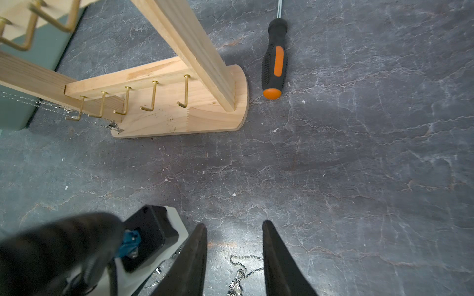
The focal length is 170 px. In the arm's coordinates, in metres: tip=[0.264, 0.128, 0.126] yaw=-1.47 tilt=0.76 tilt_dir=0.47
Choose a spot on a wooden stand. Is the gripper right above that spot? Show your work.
Wooden stand: at (214, 111)
Where the gripper would land: (264, 210)
Error right in the image ≈ -0.065 m
Error up in the image ≈ 0.123 m
Image right, in the arm's axes = (cos(yaw), sin(yaw)) = (cos(-1.47), sin(-1.47)) = (0.101, -0.995)
Image up, in the arm's axes = (-sin(yaw), cos(yaw)) = (0.995, 0.101)
Move = error right · image right + error up · image up = -0.065 · (0.101, -0.995) + 0.123 · (0.995, 0.101) = (0.116, 0.077) m
Goal = tip + move = (0.264, 0.128) + (0.116, 0.077) = (0.380, 0.205) m
Distance to move = √(0.116² + 0.077²) = 0.139 m
Lined up (within 0.02 m)? 0.139 ≥ 0.02, so no
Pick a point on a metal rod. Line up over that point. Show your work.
Metal rod: at (186, 76)
Where the gripper would land: (264, 210)
Error right in the image ≈ -0.062 m
Error up in the image ≈ 0.128 m
Image right, in the arm's axes = (cos(yaw), sin(yaw)) = (cos(-1.47), sin(-1.47)) = (0.101, -0.995)
Image up, in the arm's axes = (-sin(yaw), cos(yaw)) = (0.995, 0.101)
Move = error right · image right + error up · image up = -0.062 · (0.101, -0.995) + 0.128 · (0.995, 0.101) = (0.121, 0.075) m
Goal = tip + move = (0.264, 0.128) + (0.121, 0.075) = (0.385, 0.203) m
Distance to move = √(0.121² + 0.075²) = 0.142 m
Already lined up (within 0.02 m)? 0.142 ≥ 0.02, so no
